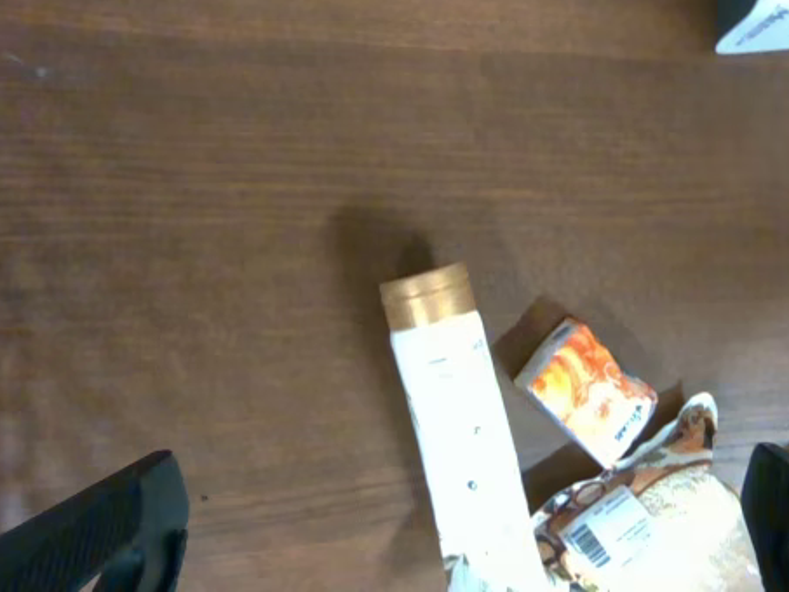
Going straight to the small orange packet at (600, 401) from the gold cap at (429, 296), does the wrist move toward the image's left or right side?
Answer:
right
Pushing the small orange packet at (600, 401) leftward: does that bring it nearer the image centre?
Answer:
yes
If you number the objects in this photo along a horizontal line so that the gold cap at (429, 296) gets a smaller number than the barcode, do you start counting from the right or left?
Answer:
left
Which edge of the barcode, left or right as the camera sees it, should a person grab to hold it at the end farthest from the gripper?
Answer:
right
